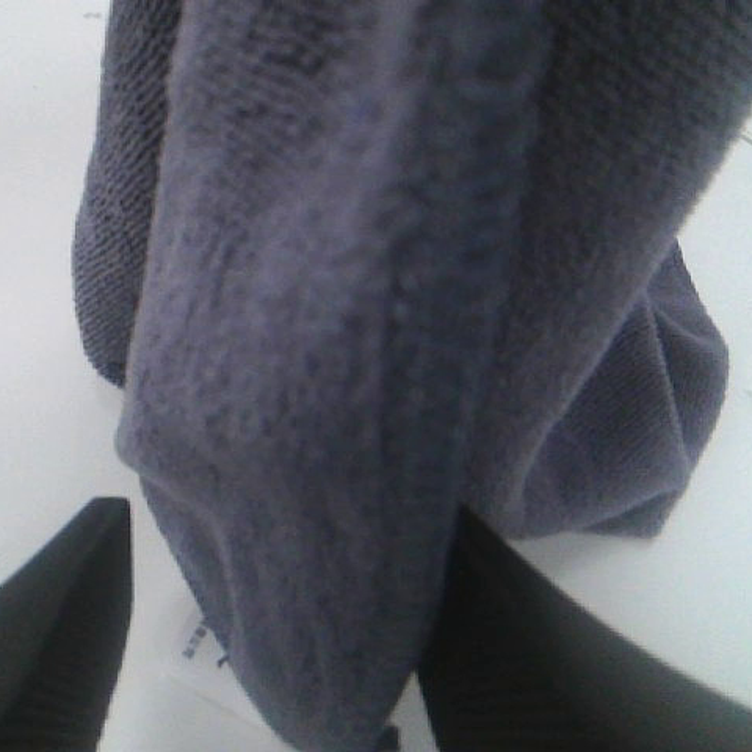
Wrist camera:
depth at the towel at (387, 298) (inches) = 3.0
the towel at (387, 298) L-R distance from jaws (inches; count right as positive) = 0.4
